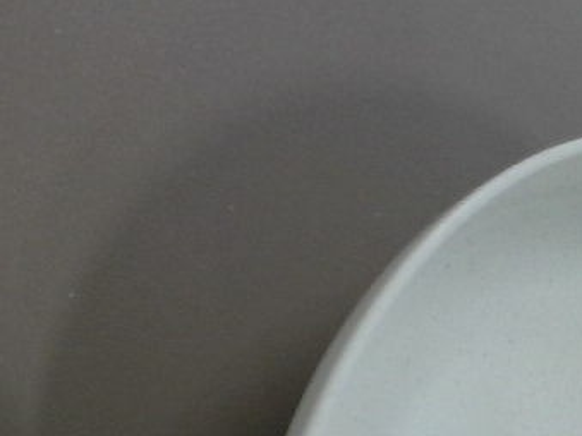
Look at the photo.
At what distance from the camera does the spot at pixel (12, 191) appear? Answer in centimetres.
16.7

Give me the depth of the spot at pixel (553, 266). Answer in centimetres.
20.3

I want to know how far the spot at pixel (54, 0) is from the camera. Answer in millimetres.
177

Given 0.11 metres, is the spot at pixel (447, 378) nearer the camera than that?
no

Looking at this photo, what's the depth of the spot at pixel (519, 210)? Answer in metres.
0.193

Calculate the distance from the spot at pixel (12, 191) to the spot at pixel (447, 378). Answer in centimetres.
10.6

